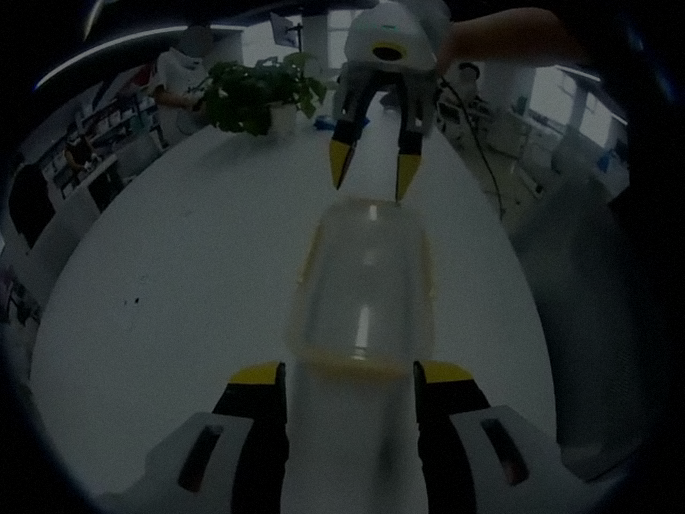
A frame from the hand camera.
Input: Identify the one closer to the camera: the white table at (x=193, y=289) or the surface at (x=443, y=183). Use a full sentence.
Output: Checking the white table at (x=193, y=289) against the surface at (x=443, y=183), the one with less depth is the white table at (x=193, y=289).
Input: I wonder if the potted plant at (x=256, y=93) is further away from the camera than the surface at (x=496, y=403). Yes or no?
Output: yes
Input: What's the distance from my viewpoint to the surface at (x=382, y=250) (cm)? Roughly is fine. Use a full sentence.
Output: The camera's distance to the surface at (x=382, y=250) comes out to 30 cm.
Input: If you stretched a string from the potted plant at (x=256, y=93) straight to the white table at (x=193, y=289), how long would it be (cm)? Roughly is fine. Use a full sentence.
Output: From the potted plant at (x=256, y=93) to the white table at (x=193, y=289) it is 48 cm.
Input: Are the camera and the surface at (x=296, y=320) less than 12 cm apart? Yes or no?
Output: no
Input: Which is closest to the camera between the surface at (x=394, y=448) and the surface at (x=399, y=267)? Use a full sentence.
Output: When the surface at (x=394, y=448) and the surface at (x=399, y=267) are compared by distance to the camera, the closer is the surface at (x=394, y=448).
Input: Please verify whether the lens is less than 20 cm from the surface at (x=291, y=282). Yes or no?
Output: no
